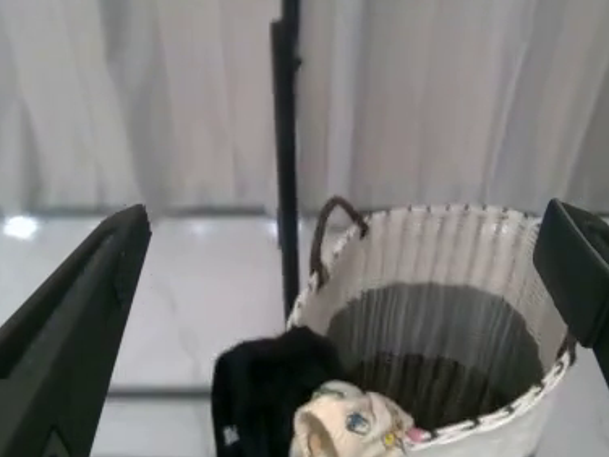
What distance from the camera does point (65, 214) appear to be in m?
1.543

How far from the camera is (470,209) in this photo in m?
0.813

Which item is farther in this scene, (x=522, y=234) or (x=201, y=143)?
(x=201, y=143)

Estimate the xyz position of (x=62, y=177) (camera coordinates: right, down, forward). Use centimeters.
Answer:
(-70.8, -14.9, 152.3)

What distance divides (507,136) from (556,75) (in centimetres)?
19.6

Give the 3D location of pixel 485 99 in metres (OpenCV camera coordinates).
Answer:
(0.486, -0.347, 1.410)

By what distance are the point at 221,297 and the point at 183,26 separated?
2.245 feet

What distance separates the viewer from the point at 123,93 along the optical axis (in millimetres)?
1373

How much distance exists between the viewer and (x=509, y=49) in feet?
4.345

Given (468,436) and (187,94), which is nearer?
(468,436)

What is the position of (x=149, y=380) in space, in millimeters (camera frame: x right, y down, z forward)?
(-318, 310, 1069)

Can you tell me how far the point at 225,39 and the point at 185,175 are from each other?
410mm

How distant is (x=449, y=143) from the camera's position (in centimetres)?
148.2

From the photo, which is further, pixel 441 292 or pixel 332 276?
pixel 441 292

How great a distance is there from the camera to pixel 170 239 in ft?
4.846

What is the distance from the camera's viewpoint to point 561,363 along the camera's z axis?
51.2 cm

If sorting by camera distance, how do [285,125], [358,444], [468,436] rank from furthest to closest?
[285,125] > [468,436] > [358,444]

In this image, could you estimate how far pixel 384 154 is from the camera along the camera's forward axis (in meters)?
1.487

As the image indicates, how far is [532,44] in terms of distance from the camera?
51.94 inches

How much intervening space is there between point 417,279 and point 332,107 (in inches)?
24.57

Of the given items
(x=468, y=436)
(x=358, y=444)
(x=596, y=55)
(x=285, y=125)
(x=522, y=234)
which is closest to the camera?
(x=358, y=444)

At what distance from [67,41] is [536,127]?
1.265 m

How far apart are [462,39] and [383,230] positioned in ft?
2.545
